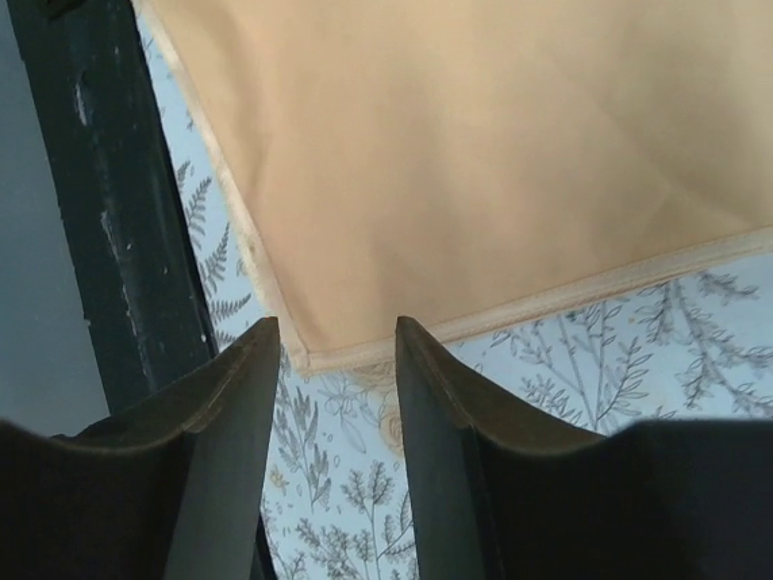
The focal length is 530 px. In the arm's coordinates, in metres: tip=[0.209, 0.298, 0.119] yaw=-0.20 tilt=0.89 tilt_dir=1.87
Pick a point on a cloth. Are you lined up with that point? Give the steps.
Cloth: at (416, 103)
Going straight down, the gripper lands at: (457, 280)
Gap right in the picture: about -0.020 m
Gap up in the picture: about 0.079 m
Picture right, in the arm's axes = (cos(yaw), sin(yaw)) = (cos(-0.20), sin(-0.20)) = (0.980, -0.199)
Picture up, in the arm's axes = (-sin(yaw), cos(yaw)) = (0.199, 0.980)
Move = gap right * picture right + gap up * picture up = -0.020 * (0.980, -0.199) + 0.079 * (0.199, 0.980) = (-0.004, 0.081) m
New position = tip + move = (0.209, 0.298) + (-0.004, 0.081) = (0.205, 0.379) m
Length of the move = sqrt((-0.004)^2 + 0.081^2) = 0.081 m
Lined up (within 0.02 m)? 0.081 >= 0.02, so no
